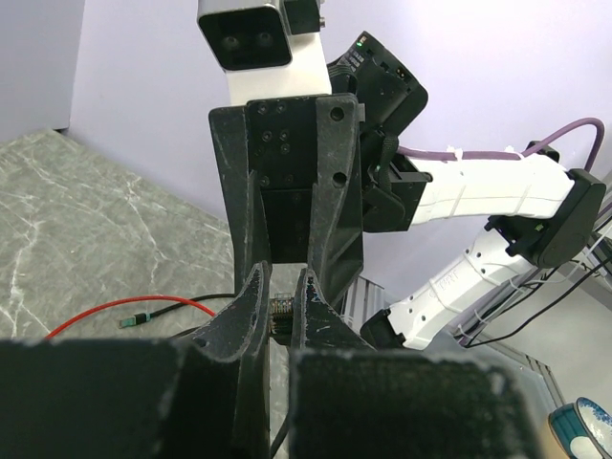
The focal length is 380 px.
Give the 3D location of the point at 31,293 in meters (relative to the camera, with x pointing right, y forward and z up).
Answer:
(-0.367, 0.497, -0.082)

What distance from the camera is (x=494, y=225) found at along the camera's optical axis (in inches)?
18.58

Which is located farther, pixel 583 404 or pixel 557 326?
pixel 557 326

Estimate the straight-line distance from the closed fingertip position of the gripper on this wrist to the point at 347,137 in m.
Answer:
0.08

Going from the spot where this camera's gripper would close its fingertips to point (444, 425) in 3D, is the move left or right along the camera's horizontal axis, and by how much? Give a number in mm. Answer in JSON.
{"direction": "right", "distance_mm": 17}

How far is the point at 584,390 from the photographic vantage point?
97.5 centimetres

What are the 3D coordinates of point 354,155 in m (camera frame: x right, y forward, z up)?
(0.025, 0.189, 0.039)

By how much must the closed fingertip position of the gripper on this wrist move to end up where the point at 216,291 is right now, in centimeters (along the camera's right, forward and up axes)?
(-14.7, 50.0, -8.5)

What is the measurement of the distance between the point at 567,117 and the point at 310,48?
2.075ft

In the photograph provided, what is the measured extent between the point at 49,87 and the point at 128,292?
469 millimetres

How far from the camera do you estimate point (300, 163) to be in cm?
20.8

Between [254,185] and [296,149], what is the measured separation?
32 millimetres

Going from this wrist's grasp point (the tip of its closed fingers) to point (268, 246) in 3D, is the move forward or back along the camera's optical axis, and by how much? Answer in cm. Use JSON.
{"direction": "forward", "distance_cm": 6.3}

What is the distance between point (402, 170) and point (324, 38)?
1.382 feet

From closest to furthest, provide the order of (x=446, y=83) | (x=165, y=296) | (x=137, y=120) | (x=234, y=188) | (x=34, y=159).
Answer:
(x=234, y=188) → (x=165, y=296) → (x=446, y=83) → (x=34, y=159) → (x=137, y=120)

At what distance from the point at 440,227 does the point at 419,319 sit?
319 mm

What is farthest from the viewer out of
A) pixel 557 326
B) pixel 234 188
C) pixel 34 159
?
pixel 557 326

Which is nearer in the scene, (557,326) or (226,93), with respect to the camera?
(226,93)

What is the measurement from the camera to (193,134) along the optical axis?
0.78 meters

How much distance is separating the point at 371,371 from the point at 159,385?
0.060 feet

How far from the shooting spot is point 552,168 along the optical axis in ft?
1.28

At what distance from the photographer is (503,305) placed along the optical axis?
79.8 centimetres

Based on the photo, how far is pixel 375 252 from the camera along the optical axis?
0.84 metres

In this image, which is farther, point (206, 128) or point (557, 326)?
point (557, 326)

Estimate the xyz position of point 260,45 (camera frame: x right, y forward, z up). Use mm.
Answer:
(-22, 189, 95)

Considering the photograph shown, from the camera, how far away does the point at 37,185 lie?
647mm

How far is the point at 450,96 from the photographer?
0.65m
